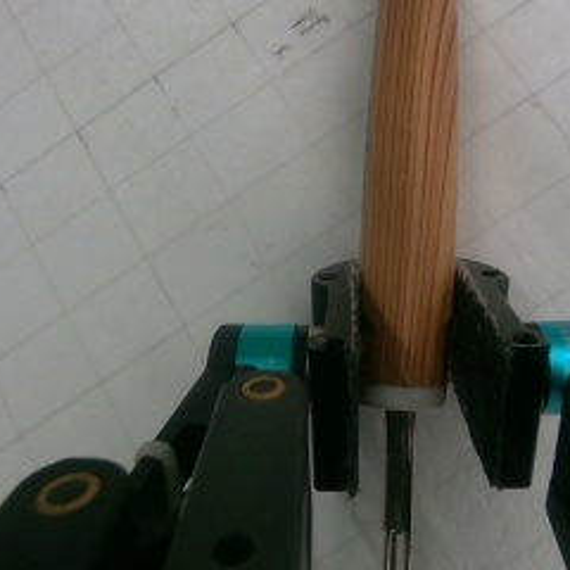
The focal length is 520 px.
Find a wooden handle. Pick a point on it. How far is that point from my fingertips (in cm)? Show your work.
Where the fingertips would meet: at (392, 314), depth ~ 11.2 cm
Wooden handle: at (409, 212), depth ~ 8.8 cm
Ahead = object depth - fingertip depth = 8.8 - 11.2 = -2.4 cm
Right of the fingertips ~ 0.1 cm
Down from the fingertips ~ -1.9 cm
Distance = sqrt(ahead**2 + right**2 + down**2) = sqrt((-2.4)**2 + 0.1**2 + (-1.9)**2) = 3.1 cm
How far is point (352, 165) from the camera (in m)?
0.12
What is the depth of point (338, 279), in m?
0.09
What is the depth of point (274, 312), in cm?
11.7
